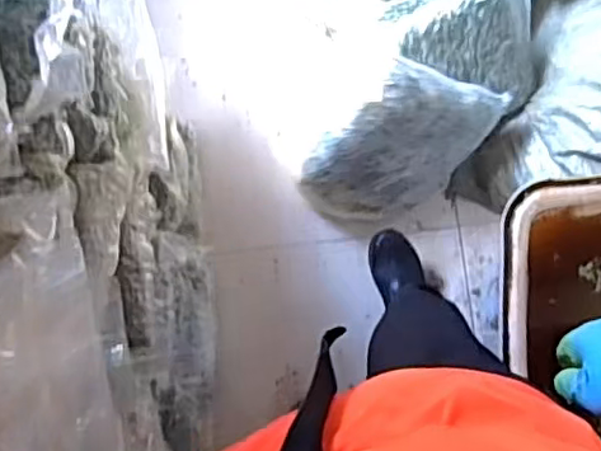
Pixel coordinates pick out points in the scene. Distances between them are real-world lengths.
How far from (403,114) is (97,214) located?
0.476 metres

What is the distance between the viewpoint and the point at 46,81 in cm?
75.6

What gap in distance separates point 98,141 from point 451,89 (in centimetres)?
51.8

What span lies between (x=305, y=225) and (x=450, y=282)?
275mm

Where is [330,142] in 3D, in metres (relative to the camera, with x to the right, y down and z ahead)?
(0.051, -0.129, 1.157)

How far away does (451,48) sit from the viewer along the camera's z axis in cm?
116.2

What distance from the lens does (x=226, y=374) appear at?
1.267m

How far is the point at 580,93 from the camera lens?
113.7 centimetres

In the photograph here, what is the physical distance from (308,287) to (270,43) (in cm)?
44.5

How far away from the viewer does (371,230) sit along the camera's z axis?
1293mm

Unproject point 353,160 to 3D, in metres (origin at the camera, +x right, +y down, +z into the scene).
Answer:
(0.088, -0.104, 1.176)

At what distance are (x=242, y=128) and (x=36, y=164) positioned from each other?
0.582 metres

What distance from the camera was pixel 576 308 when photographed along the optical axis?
0.897 meters

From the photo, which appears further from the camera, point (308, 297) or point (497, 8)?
point (308, 297)

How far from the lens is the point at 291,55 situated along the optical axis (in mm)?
1349

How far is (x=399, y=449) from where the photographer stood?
35.4 cm

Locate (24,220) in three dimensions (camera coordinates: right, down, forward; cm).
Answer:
(-24.1, -0.6, 70.8)

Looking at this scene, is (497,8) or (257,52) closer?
(497,8)

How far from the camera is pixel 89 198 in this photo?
884mm

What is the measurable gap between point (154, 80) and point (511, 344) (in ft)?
2.000
